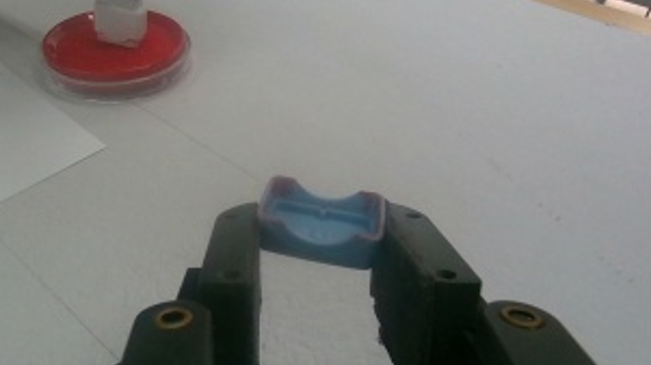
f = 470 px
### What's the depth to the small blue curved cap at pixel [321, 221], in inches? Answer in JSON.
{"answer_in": 3.2}

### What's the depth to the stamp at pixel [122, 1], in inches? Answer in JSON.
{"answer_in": 9.2}

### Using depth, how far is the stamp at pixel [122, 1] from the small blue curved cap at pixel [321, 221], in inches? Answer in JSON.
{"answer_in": 8.0}

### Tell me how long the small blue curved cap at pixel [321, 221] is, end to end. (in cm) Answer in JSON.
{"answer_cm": 2.2}

